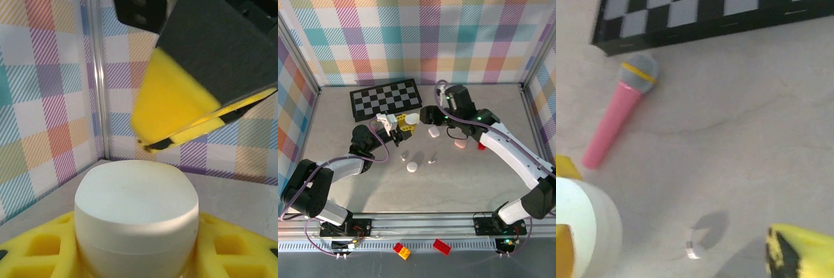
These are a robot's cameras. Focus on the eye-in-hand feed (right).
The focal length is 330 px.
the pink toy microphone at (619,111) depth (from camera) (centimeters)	45.9
